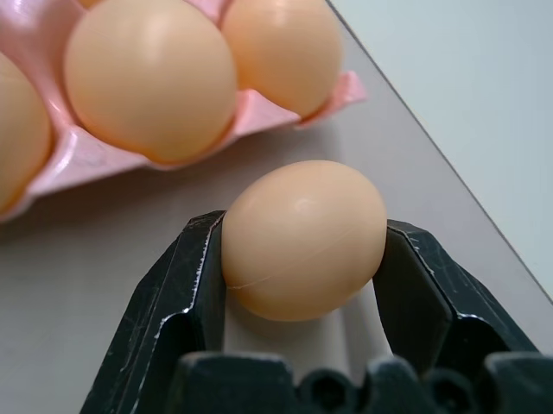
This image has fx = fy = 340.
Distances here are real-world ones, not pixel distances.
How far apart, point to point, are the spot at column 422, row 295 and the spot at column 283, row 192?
37 mm.
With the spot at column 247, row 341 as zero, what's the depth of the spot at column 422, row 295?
-24 mm.
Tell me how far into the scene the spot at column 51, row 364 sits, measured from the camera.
75 mm.
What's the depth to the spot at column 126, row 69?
71 mm.
